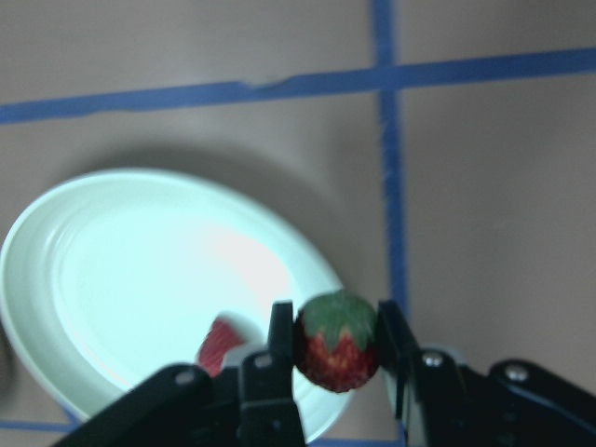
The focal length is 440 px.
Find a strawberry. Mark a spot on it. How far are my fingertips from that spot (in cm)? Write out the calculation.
Where the fingertips would meet: at (336, 327), depth ≈ 15.9 cm
Strawberry: at (336, 323), depth ≈ 13.6 cm
Ahead = object depth - fingertip depth = 13.6 - 15.9 = -2.3 cm
Right of the fingertips ≈ -0.2 cm
Down from the fingertips ≈ -0.7 cm
Distance = sqrt(ahead^2 + right^2 + down^2) = sqrt((-2.3)^2 + (-0.2)^2 + (-0.7)^2) = 2.4 cm
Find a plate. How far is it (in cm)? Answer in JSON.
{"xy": [123, 263], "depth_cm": 23.7}
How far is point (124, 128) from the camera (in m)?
0.21
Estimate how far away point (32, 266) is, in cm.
24.5
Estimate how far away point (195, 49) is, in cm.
19.0
